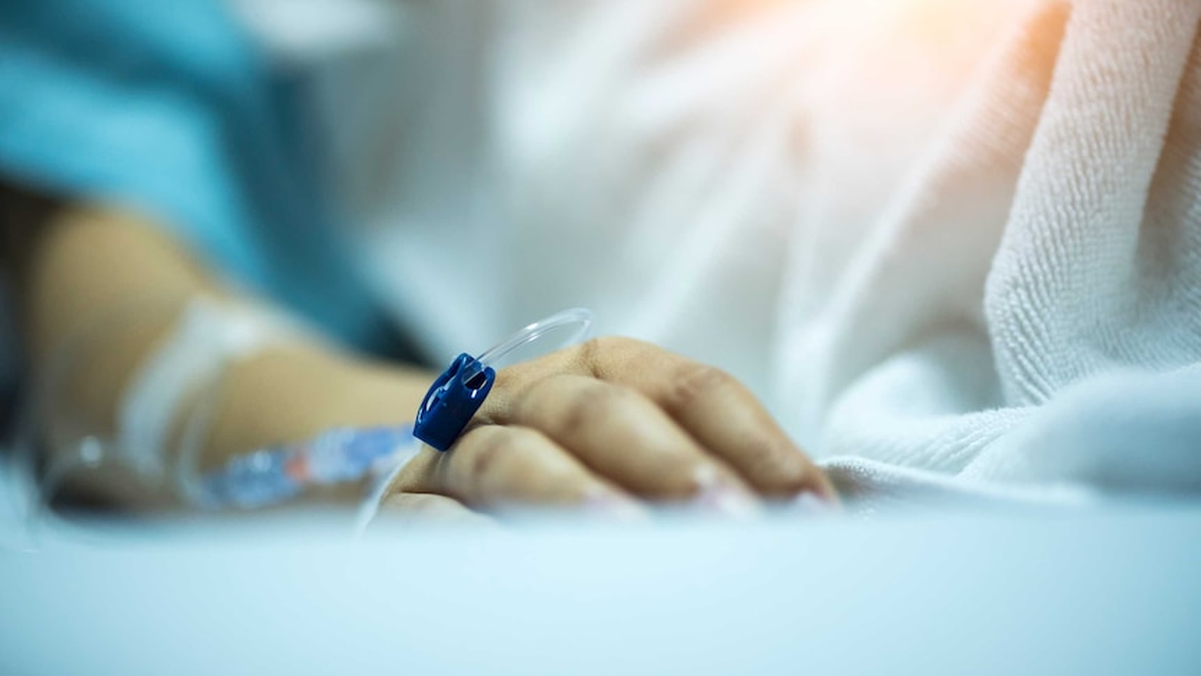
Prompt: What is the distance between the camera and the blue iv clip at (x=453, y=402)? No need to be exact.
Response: The range from the camera to the blue iv clip at (x=453, y=402) is 35 cm.

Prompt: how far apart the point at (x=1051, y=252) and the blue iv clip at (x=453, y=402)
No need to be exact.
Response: The blue iv clip at (x=453, y=402) lies at a distance from the point at (x=1051, y=252) of about 17 cm.

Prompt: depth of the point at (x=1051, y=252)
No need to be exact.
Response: From the viewpoint of this photo, the point at (x=1051, y=252) is 38 cm away.

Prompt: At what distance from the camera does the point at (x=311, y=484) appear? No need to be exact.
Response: The scene depth at the point at (x=311, y=484) is 53 cm.

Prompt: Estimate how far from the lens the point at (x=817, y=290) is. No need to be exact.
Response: Seen from the camera, the point at (x=817, y=290) lies at a depth of 46 cm.

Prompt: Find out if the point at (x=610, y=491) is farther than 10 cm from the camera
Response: yes

